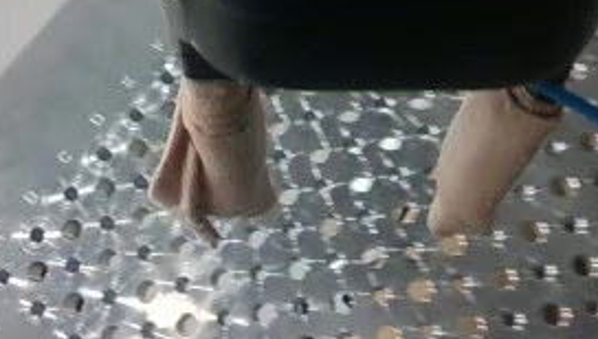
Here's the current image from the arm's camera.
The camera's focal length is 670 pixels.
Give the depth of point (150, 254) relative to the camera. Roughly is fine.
Approximately 25 centimetres
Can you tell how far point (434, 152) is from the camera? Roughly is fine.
Approximately 25 centimetres
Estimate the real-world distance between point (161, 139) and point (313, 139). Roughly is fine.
Approximately 6 centimetres
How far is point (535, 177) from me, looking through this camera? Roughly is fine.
Approximately 24 centimetres
